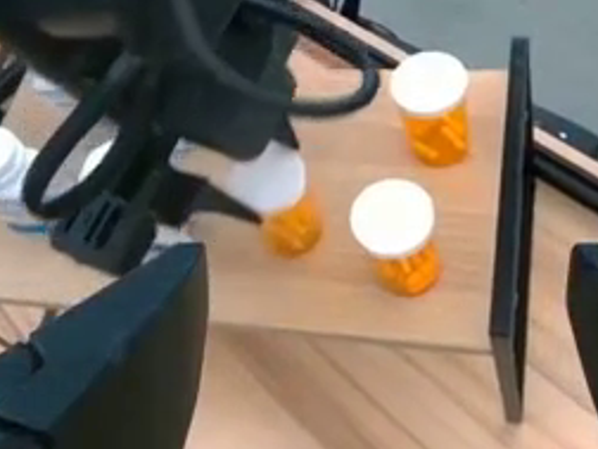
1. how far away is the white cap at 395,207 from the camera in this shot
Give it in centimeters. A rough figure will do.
41 cm
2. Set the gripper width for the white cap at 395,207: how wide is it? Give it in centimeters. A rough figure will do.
4 cm
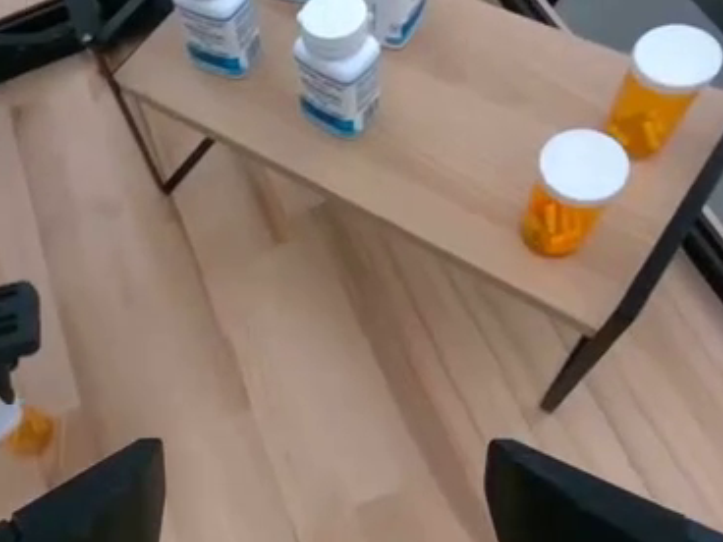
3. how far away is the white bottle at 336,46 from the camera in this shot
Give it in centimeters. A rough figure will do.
37 cm
